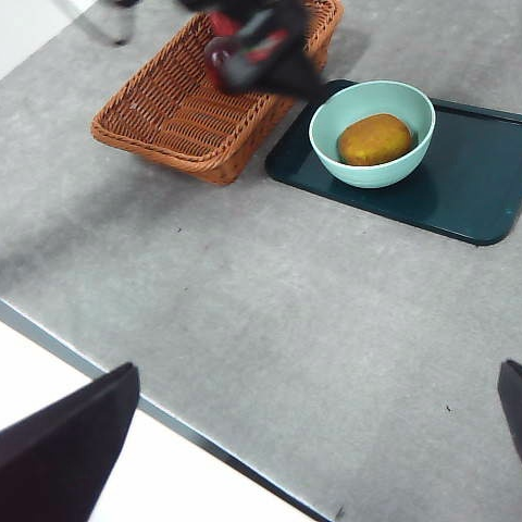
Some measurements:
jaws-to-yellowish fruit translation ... right 0.054 metres, up 0.010 metres, forward 0.373 metres
